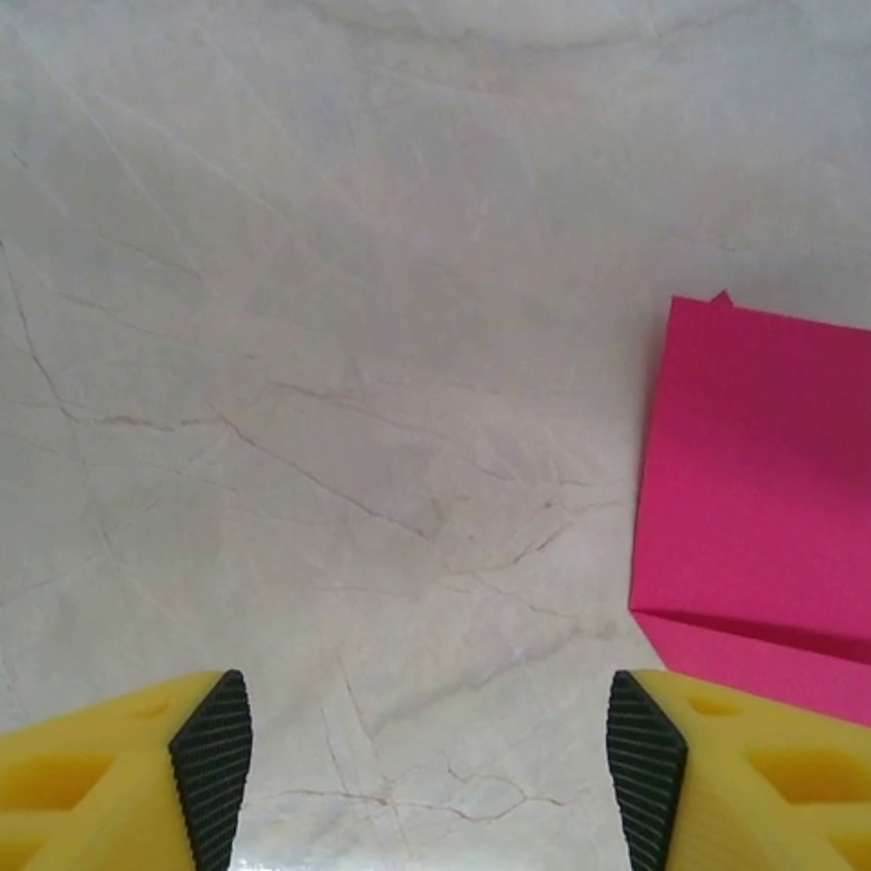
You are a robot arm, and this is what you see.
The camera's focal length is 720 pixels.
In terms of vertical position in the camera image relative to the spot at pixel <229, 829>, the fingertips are further up.
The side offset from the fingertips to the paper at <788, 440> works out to 12 cm to the right.
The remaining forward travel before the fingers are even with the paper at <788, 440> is 14 cm.
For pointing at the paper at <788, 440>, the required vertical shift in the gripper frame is down.
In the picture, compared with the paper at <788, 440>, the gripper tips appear lower.
